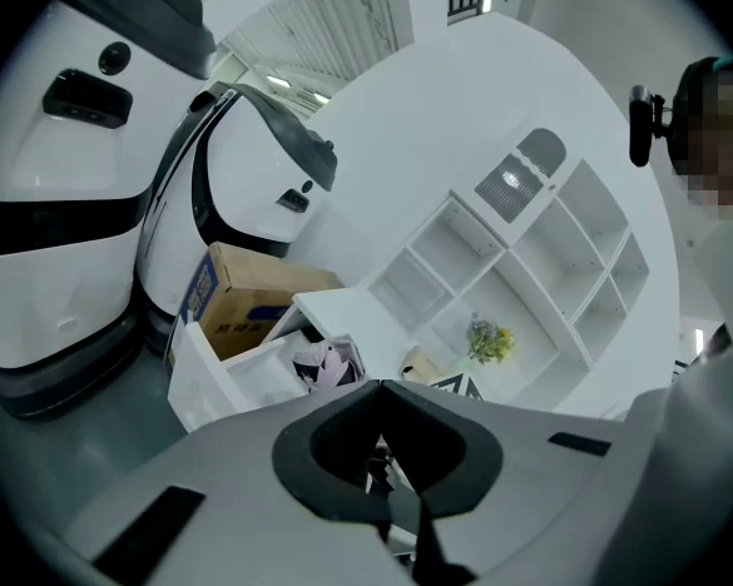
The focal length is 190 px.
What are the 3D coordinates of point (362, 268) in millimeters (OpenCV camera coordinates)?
(-21, -131, 1006)

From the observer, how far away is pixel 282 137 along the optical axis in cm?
45.0

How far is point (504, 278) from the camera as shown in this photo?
0.80 meters

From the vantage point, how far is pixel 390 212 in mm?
946

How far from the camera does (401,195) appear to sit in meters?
0.92

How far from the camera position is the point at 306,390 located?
0.47 metres

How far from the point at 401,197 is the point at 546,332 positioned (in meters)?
1.07

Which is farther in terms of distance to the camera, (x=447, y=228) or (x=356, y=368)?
(x=447, y=228)

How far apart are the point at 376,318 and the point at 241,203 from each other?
23.08 inches

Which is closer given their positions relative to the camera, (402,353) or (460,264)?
(402,353)

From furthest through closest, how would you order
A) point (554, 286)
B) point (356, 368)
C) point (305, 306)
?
point (554, 286) > point (305, 306) > point (356, 368)

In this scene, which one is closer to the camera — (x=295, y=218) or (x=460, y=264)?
(x=295, y=218)

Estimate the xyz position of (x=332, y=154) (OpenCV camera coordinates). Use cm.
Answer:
(-13.6, -53.0, 62.6)

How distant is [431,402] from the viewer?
0.255ft

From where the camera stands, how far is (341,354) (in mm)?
250

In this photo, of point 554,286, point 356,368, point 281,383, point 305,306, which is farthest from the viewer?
point 554,286

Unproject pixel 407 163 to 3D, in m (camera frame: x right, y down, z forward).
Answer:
(0.219, -0.714, 0.898)

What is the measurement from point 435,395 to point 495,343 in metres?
0.80

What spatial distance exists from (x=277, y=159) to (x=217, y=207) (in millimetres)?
235

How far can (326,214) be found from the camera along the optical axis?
104.5cm

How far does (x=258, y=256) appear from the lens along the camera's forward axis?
1.716 feet

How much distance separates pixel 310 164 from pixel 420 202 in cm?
57.8

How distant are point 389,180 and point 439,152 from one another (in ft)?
1.07
